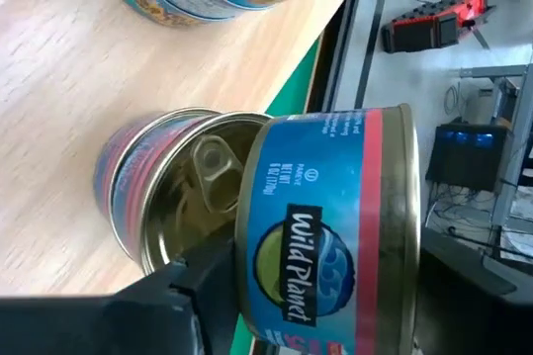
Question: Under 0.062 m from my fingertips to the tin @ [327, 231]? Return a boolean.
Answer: True

